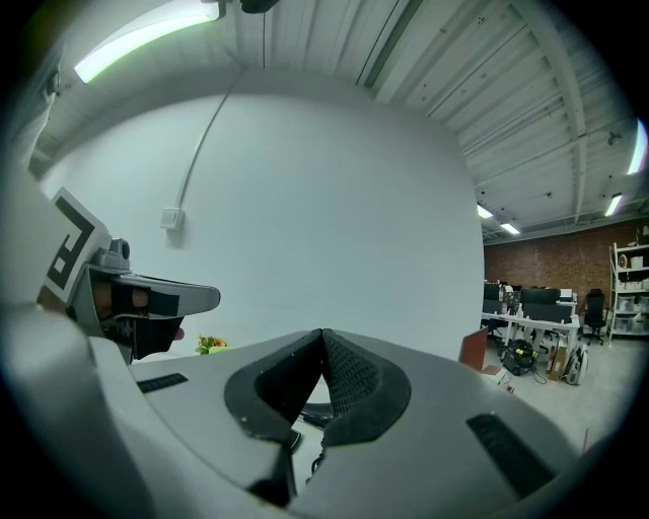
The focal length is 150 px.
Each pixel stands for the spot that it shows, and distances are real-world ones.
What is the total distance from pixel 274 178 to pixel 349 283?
0.55 metres

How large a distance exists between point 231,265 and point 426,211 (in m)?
1.02

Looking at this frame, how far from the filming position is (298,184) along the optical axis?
0.62m

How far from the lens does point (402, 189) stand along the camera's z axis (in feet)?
2.44

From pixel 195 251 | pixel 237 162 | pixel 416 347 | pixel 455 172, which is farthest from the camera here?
pixel 455 172

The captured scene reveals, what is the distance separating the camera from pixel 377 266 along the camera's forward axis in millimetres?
666

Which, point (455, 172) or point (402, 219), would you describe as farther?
point (455, 172)

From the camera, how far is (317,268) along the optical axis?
607 millimetres

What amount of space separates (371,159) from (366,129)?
0.24 metres

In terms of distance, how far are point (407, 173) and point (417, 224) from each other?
1.025 ft

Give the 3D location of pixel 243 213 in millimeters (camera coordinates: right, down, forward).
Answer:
(-323, -178, 566)

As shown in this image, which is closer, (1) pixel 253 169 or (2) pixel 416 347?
(1) pixel 253 169

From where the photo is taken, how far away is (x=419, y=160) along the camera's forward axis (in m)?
0.81

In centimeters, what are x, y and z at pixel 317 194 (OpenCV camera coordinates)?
(-2.7, -27.5, 63.8)

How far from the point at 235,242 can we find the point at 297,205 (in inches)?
11.46

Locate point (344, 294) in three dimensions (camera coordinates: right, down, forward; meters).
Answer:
(0.083, 0.153, 0.618)

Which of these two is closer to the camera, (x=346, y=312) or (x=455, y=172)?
(x=346, y=312)

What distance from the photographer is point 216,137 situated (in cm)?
55.9

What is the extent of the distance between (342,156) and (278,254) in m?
0.57

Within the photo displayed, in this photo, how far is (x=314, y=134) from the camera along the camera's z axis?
26.25 inches

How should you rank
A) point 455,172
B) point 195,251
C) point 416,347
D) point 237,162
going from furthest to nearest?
point 455,172, point 416,347, point 237,162, point 195,251

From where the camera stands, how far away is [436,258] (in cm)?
75.7

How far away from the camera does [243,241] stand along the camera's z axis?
558 mm
